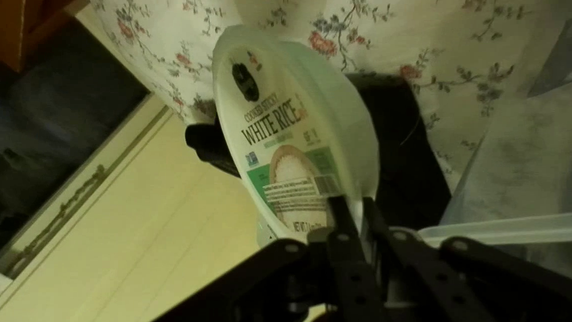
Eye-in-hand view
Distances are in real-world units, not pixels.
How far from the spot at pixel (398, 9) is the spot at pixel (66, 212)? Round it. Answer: 95 cm
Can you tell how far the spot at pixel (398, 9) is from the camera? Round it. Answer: 38 cm
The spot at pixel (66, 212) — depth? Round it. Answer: 97 cm
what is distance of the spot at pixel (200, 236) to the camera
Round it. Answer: 109 cm
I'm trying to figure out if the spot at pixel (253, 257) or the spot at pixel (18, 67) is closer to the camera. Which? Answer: The spot at pixel (253, 257)
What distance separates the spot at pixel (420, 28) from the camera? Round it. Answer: 38 cm
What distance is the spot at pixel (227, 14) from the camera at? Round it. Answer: 47 cm
